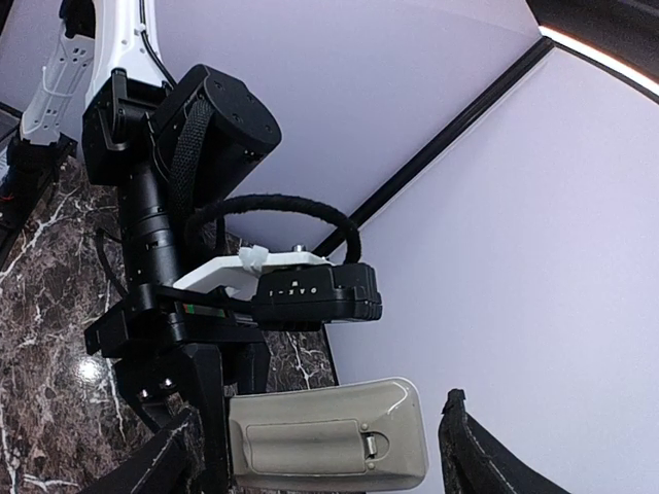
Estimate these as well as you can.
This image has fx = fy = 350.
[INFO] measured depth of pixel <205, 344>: 15.4 cm
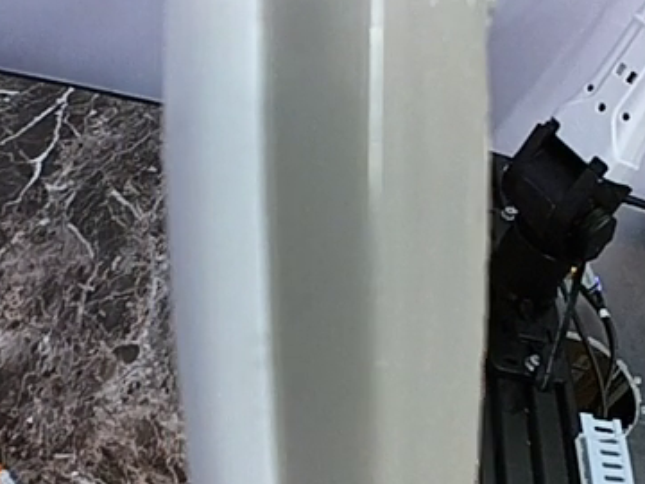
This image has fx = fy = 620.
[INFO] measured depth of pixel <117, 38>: 62.7 cm
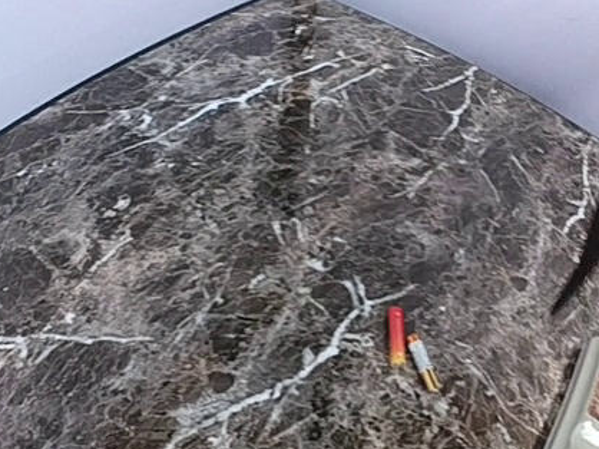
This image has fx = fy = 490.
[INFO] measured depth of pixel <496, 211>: 42.4 cm
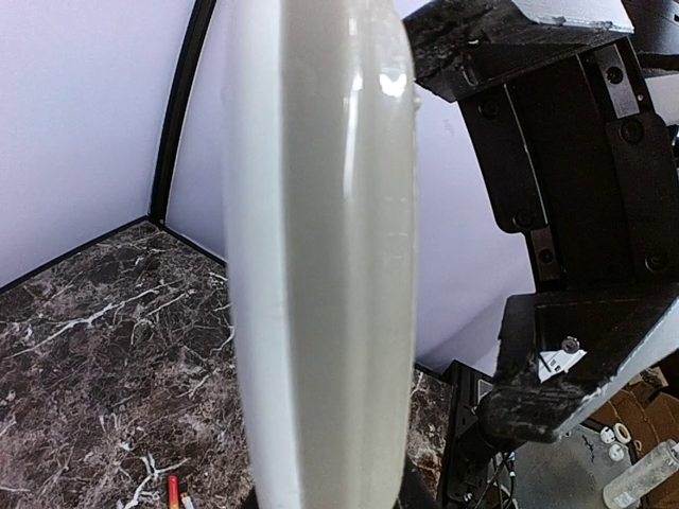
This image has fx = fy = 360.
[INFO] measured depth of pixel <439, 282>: 63.8 cm
